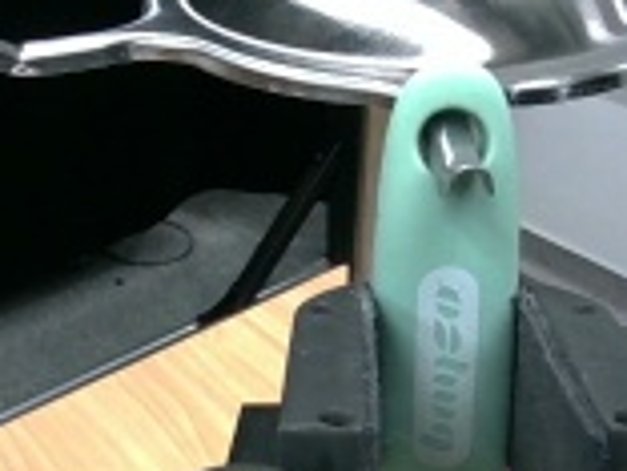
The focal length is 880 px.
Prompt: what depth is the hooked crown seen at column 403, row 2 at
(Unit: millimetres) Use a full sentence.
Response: From the look of it, the hooked crown seen at column 403, row 2 is 120 mm from the camera.

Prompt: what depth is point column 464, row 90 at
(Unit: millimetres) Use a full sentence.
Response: From the look of it, point column 464, row 90 is 89 mm from the camera.

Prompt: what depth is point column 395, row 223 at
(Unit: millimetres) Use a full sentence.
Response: From the look of it, point column 395, row 223 is 96 mm from the camera.

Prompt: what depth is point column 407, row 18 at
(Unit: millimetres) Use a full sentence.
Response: From the look of it, point column 407, row 18 is 118 mm from the camera.

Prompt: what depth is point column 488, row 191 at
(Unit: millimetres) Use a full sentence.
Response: From the look of it, point column 488, row 191 is 94 mm from the camera.

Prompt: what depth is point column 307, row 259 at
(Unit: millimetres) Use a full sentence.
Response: From the look of it, point column 307, row 259 is 2034 mm from the camera.

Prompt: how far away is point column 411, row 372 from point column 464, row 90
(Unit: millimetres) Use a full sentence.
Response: Going straight from point column 464, row 90 to point column 411, row 372 covers 33 mm.

